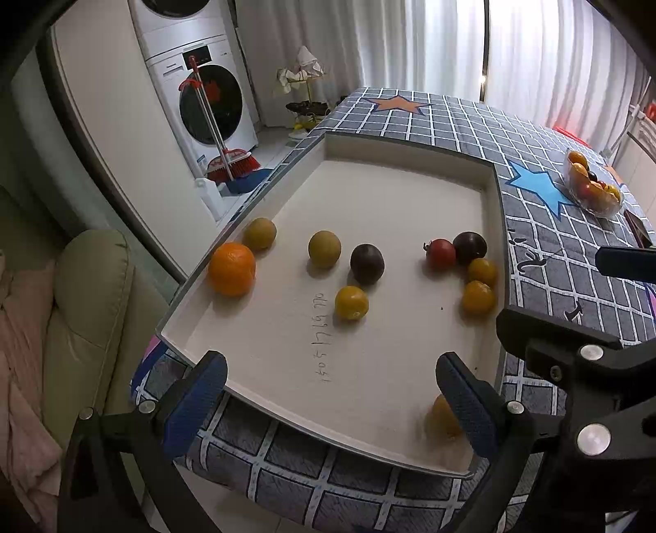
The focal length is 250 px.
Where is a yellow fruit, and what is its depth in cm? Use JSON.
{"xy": [351, 302], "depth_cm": 15.6}
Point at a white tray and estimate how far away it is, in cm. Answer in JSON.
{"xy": [395, 195], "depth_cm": 24.2}
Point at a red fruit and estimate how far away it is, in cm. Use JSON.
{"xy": [440, 252], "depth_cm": 17.0}
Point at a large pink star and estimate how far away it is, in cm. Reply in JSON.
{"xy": [397, 102], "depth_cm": 43.6}
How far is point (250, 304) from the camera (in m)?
0.184
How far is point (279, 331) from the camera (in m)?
0.169
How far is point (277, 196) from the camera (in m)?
0.232
